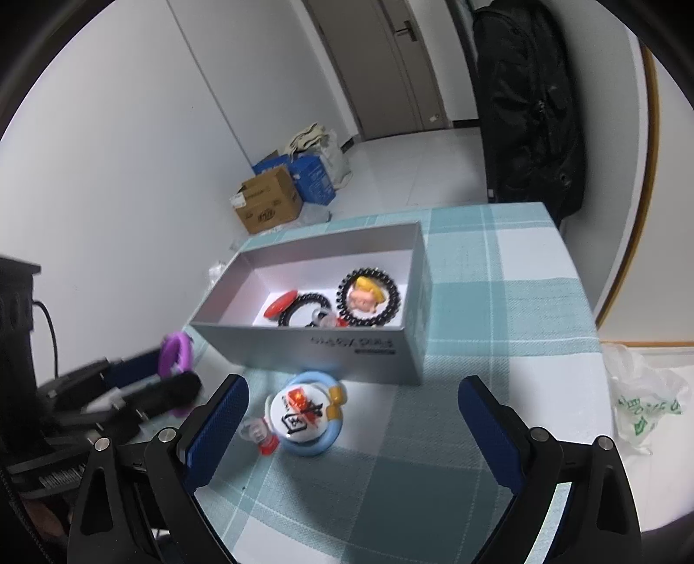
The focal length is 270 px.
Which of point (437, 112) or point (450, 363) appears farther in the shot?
point (437, 112)

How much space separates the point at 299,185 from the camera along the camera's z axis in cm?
119.0

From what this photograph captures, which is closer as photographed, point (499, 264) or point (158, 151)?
point (499, 264)

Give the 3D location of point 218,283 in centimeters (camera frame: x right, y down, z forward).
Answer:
(-12.6, -1.7, 22.4)

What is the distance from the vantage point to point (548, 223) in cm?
21.5

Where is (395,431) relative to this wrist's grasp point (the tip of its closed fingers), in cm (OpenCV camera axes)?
(2.4, 4.2, 1.8)

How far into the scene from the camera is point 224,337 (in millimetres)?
188

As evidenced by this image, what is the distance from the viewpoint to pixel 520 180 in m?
0.345

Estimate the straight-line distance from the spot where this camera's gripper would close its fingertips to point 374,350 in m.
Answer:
0.018

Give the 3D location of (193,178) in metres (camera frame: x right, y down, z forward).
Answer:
(-0.696, -0.529, 0.910)

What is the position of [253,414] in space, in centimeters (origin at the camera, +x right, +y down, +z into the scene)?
(-8.0, 8.9, 18.7)

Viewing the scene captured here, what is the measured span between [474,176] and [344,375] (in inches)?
53.47

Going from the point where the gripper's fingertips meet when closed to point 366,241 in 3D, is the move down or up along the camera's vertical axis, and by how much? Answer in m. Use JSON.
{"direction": "up", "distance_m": 0.083}

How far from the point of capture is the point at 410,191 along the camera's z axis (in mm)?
1232

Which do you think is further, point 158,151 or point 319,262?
point 158,151

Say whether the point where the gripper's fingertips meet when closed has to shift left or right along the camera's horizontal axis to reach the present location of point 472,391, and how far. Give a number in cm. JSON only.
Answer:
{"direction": "right", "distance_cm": 4.4}

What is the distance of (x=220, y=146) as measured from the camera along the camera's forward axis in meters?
1.006

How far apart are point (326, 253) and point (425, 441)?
165mm

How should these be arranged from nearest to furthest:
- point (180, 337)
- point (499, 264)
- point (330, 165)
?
point (180, 337), point (499, 264), point (330, 165)

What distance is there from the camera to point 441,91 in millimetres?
1618

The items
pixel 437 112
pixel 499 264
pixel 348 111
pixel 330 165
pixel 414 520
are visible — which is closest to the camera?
pixel 414 520

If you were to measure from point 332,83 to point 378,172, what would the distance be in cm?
119.6

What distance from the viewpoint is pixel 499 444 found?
0.217 ft

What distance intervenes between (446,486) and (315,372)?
114mm

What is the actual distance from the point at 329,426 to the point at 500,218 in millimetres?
256

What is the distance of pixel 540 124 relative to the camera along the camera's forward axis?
0.814 ft

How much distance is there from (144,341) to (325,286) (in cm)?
94.3
